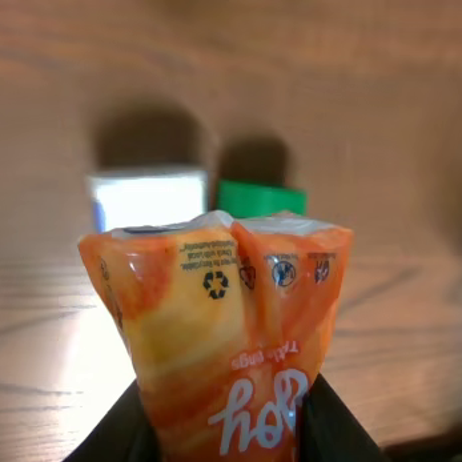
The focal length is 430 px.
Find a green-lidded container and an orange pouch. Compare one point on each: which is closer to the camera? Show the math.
Green-lidded container: at (248, 200), depth ≈ 29.5 cm
Orange pouch: at (219, 285), depth ≈ 6.9 cm
Comparison: 6.9 < 29.5
Closer to the camera: orange pouch
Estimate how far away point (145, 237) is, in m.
0.071
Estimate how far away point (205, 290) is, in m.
0.069
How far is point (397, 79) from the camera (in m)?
0.363
